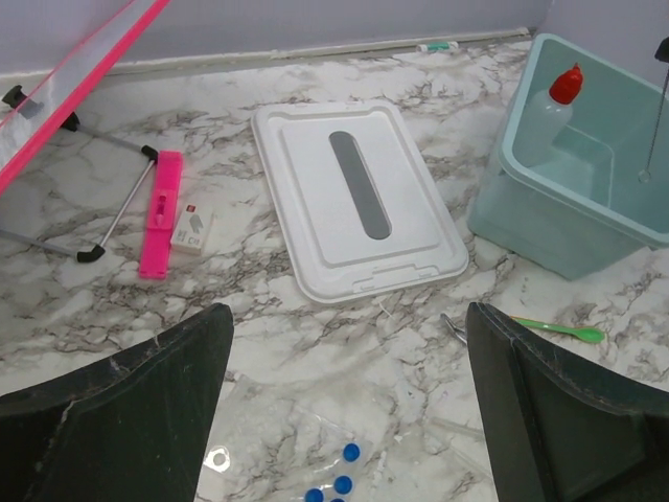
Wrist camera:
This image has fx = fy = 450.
Suppose the frame were flipped horizontally; would the lid @ (370,234) then be leftward of the pink bar @ (170,162)?
=> yes
To push the lid @ (370,234) away from the pink bar @ (170,162), which side of the lid @ (370,234) does my hand go on, right or left, from the camera's view?
=> left
